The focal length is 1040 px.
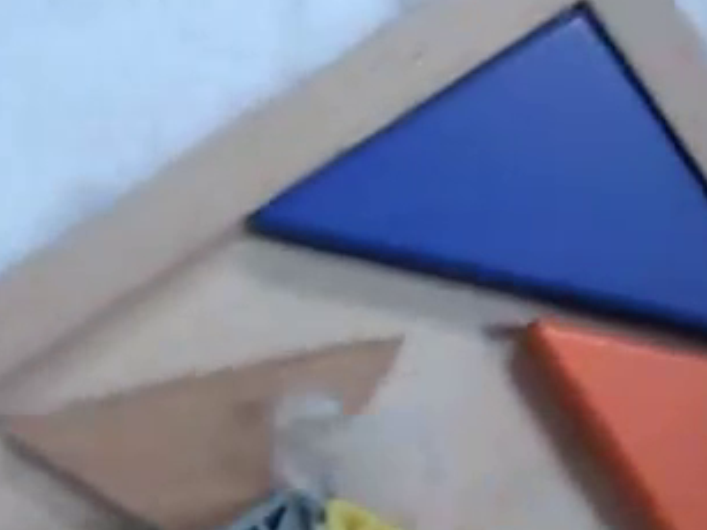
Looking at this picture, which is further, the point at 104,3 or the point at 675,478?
the point at 104,3

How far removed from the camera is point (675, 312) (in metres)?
0.122

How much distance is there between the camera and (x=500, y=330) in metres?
0.128

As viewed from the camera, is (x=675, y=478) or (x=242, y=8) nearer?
(x=675, y=478)

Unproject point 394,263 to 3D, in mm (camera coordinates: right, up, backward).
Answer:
(5, 0, -126)

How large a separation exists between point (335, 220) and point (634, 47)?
42 millimetres

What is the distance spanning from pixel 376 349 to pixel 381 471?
0.049ft

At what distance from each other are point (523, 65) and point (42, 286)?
6.3cm

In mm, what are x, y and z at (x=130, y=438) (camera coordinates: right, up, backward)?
(-27, -21, -125)

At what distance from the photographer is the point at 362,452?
12.6 cm

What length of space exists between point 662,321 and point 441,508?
0.035m

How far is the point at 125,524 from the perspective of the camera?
12.4 cm

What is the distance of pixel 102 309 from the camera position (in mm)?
123

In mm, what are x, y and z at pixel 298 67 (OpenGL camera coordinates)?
(-7, 25, -137)

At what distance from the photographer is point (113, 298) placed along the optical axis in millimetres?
123

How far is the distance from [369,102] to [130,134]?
3.2 cm

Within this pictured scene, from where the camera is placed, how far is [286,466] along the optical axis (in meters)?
0.123

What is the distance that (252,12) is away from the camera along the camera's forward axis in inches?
5.45

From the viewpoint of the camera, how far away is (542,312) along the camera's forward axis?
12.8 centimetres

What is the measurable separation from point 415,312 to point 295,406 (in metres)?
0.019
